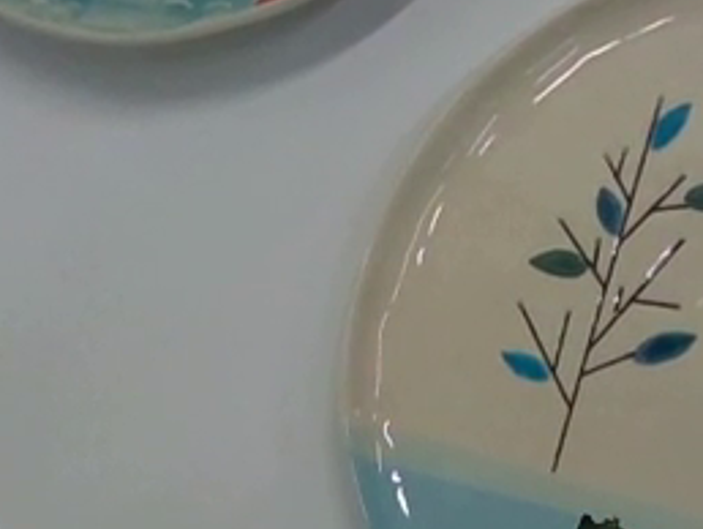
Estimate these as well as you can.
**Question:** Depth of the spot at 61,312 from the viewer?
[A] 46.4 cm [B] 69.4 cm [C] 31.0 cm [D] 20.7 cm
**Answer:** [C]

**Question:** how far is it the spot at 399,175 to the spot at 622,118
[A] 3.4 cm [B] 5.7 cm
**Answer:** [B]

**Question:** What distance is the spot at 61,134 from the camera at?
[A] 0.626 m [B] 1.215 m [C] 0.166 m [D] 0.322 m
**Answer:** [D]

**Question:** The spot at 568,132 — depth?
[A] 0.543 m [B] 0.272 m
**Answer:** [B]

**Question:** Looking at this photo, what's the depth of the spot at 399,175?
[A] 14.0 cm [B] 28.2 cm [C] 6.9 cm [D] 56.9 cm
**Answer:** [B]

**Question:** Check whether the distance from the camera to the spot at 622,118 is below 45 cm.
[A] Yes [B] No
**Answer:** [A]

